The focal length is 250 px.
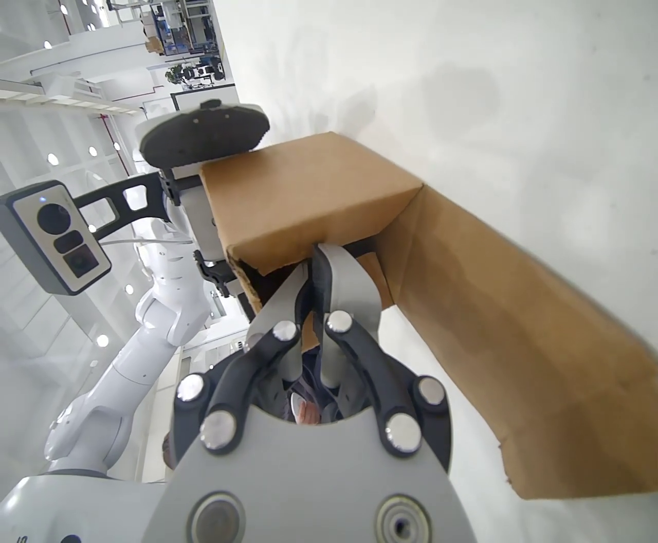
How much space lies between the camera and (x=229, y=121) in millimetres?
105

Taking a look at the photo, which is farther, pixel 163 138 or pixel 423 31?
pixel 163 138

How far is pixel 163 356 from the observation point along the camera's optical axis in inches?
18.54

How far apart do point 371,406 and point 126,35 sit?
6.794 m

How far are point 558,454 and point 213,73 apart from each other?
240.29 inches

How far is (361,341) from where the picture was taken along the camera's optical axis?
77 mm

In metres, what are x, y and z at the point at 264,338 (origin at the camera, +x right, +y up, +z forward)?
(-0.019, -0.027, 0.081)

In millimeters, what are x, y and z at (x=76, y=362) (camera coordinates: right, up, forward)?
(-4110, -1764, 3820)

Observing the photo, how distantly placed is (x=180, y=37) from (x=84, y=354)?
6.036m

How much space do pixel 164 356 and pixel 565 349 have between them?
22.90 inches

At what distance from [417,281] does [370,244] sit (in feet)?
0.124

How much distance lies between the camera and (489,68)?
0.183 feet

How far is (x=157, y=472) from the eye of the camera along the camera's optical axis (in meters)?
3.553

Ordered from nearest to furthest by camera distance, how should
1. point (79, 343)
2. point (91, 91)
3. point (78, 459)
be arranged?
point (78, 459)
point (79, 343)
point (91, 91)

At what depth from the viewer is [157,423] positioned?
174.87 inches

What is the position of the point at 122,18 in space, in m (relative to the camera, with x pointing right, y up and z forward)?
(-3.716, 4.528, 4.075)

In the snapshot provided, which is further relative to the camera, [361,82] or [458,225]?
[361,82]

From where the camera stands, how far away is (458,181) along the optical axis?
77mm

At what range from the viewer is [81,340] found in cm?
405.5

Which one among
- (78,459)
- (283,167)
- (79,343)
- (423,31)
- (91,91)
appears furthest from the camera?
(91,91)

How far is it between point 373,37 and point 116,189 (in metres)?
0.211

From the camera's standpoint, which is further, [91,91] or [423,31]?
[91,91]

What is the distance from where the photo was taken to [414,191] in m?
0.096
